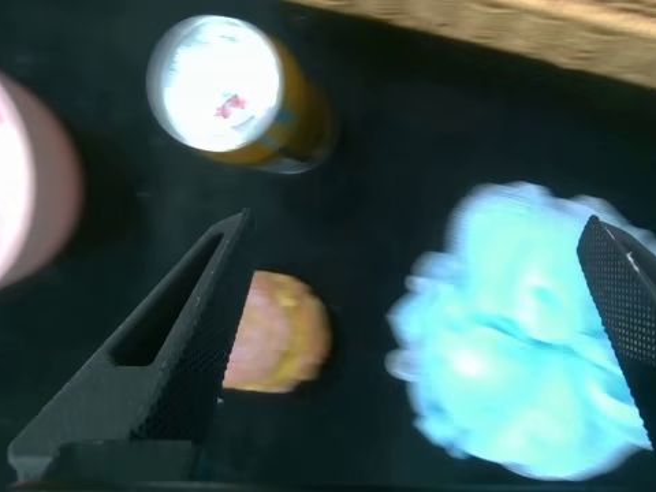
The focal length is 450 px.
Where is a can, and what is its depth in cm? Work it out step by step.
Position in the image: (234, 100)
Edge pixels: (211, 157), (272, 40)
Apparent span = sqrt((272 - 211)^2 + (157 - 40)^2) = 132 px
Physical span ≈ 6.0 cm
Distance = focal length * physical span / apparent span = 450 * 6.0 / 132 = 20.5 cm
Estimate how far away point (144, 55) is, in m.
0.294
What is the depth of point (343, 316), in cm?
29.0
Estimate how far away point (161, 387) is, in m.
0.073
